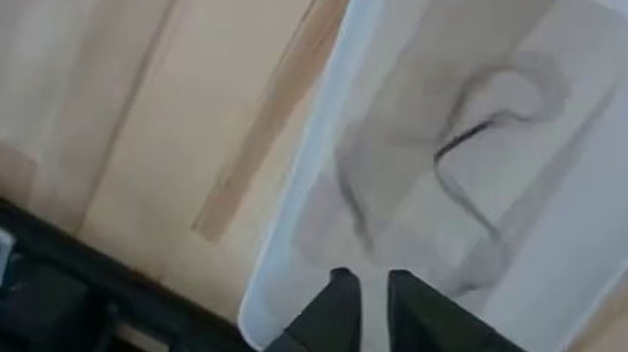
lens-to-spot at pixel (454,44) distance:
8.3 inches
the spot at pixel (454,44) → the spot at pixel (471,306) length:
5.4 inches
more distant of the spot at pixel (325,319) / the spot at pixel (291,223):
the spot at pixel (291,223)
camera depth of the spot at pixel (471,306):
10.1 inches
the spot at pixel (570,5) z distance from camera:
7.8 inches
